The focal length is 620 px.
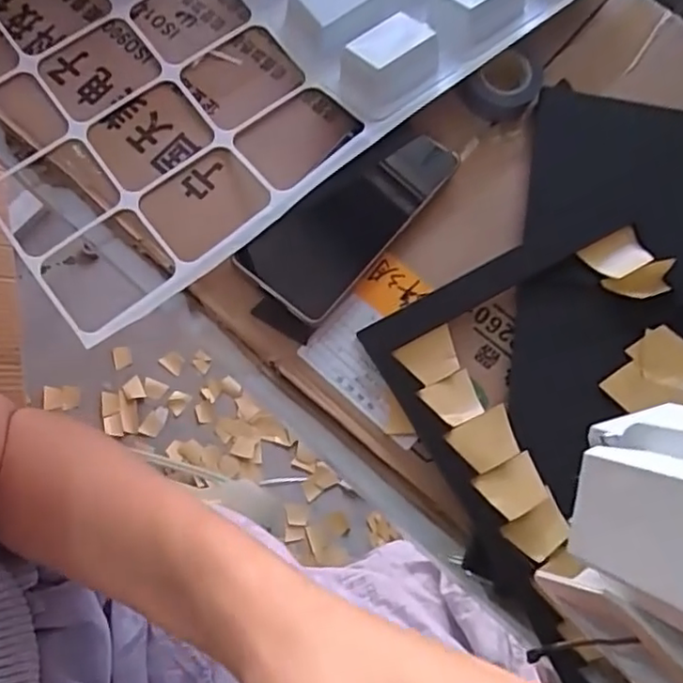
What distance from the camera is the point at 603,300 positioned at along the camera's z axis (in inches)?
17.76

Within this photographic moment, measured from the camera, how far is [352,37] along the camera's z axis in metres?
0.456

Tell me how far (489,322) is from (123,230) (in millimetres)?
262

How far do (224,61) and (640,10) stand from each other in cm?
31.4

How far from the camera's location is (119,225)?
423 millimetres

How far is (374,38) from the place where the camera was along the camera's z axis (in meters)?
0.450

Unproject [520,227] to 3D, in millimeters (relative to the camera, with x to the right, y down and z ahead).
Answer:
(117, -78, 456)

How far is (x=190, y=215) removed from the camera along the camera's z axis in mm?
427

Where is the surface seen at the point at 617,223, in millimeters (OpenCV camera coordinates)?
(180, -80, 458)

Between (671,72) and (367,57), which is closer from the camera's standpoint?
(367,57)

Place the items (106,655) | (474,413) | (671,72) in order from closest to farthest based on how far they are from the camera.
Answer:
(106,655), (474,413), (671,72)

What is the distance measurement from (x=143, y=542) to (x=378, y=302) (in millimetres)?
254

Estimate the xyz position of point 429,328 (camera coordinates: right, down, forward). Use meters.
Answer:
(0.055, -0.009, 0.434)

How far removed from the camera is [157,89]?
44.7 centimetres

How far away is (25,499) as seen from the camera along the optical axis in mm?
289

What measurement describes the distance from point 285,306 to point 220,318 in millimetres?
46

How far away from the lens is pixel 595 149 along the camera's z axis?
468 mm

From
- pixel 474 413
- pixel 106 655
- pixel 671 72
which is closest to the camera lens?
pixel 106 655

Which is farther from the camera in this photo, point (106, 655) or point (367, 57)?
point (367, 57)

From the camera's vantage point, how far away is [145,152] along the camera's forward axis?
437 mm

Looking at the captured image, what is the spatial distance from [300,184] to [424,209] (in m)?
0.091

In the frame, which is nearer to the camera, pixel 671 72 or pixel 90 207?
pixel 90 207

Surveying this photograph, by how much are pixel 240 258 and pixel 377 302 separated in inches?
3.89
